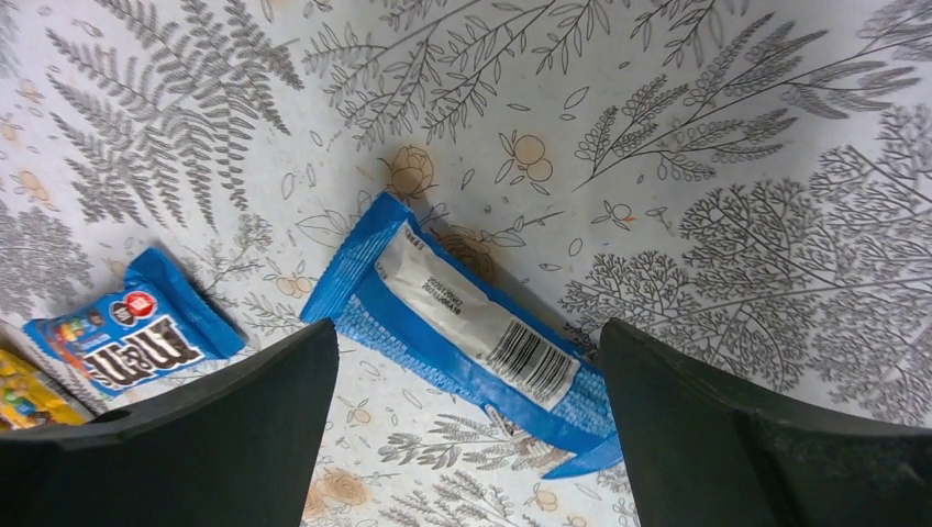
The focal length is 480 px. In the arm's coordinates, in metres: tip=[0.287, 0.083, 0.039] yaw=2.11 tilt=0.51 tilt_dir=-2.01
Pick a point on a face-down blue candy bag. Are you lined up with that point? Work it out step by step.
Face-down blue candy bag: at (406, 301)
Going straight down, the gripper lands at: (486, 295)
Offset right in the image ≈ -0.026 m
Offset up in the image ≈ -0.001 m
Image right, in the arm's axes = (cos(yaw), sin(yaw)) = (cos(2.11), sin(2.11)) = (-0.513, 0.858)
Image up, in the arm's axes = (-sin(yaw), cos(yaw)) = (-0.858, -0.513)
Move = offset right * image right + offset up * image up = -0.026 * (-0.513, 0.858) + (-0.001) * (-0.858, -0.513) = (0.014, -0.022) m
Goal = tip + move = (0.287, 0.083) + (0.014, -0.022) = (0.301, 0.061) m
Length of the move = sqrt(0.014^2 + (-0.022)^2) = 0.026 m
Lined up (within 0.02 m)? 0.026 >= 0.02, so no
